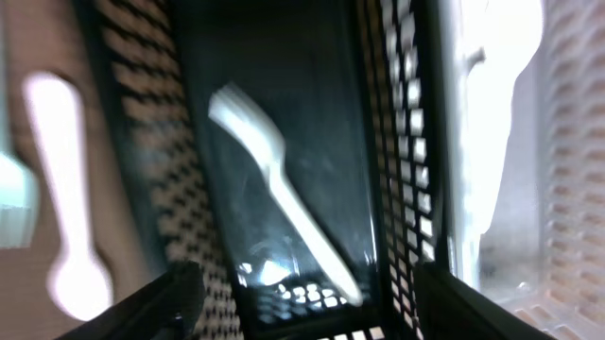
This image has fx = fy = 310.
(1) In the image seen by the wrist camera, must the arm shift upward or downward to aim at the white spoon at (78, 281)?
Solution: down
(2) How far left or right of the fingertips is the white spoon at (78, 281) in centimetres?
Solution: left by 14.6 cm
